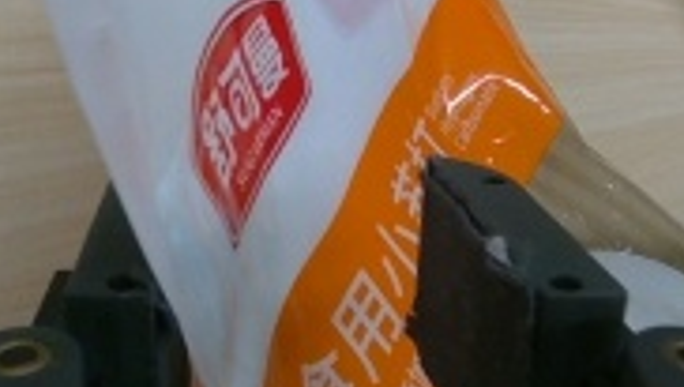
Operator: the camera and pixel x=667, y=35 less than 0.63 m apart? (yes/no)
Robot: yes
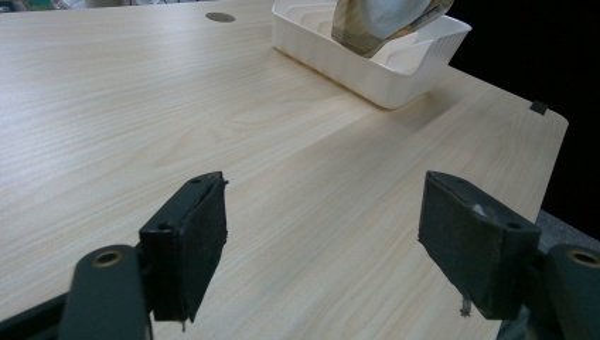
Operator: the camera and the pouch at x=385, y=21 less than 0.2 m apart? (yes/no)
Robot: no
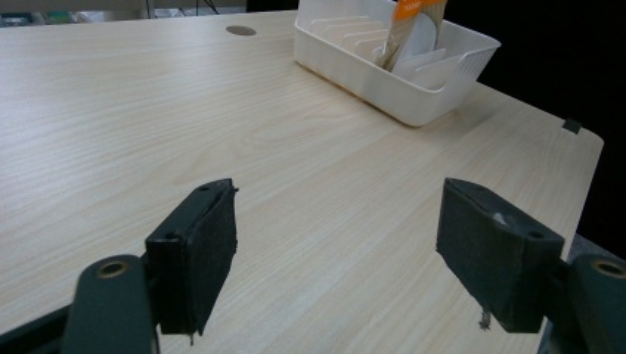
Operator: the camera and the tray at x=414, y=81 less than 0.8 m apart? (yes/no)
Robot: yes
